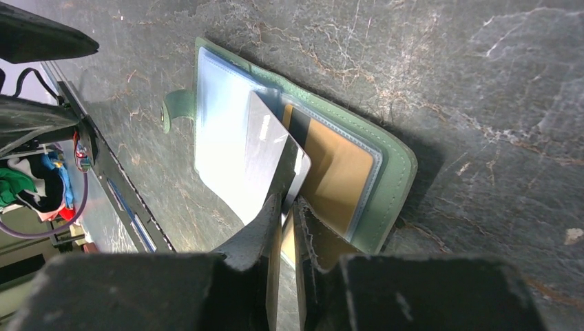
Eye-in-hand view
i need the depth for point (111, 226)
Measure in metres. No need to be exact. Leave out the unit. 0.56
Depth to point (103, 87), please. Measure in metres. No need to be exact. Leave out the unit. 0.39
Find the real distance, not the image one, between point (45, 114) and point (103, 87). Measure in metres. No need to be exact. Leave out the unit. 0.29
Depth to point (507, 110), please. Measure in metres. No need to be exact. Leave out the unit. 0.09
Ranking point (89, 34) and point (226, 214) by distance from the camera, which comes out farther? point (89, 34)
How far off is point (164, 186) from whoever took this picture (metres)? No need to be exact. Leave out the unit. 0.31
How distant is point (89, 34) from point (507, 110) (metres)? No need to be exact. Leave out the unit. 0.45
